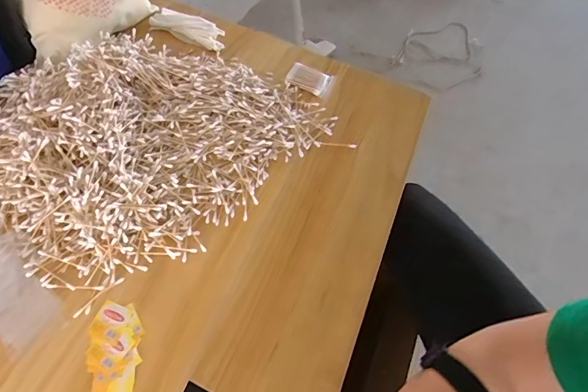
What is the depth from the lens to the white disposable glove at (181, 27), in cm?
83.8
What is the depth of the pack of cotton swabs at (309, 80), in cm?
76.7
